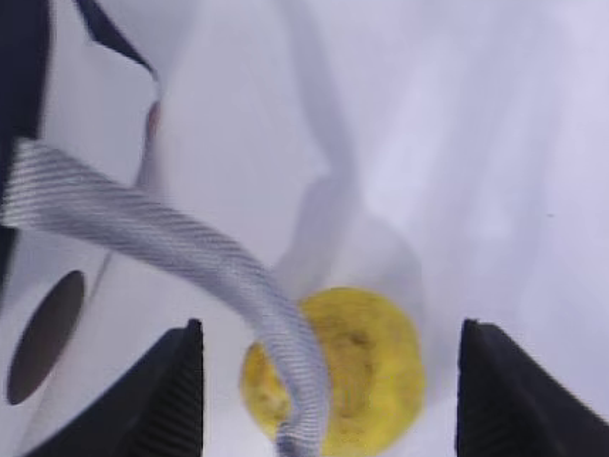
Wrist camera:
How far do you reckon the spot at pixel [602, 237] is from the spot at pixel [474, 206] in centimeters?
5.8
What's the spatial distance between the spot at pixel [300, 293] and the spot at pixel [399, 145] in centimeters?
8.2
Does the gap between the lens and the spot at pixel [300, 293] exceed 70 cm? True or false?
False.
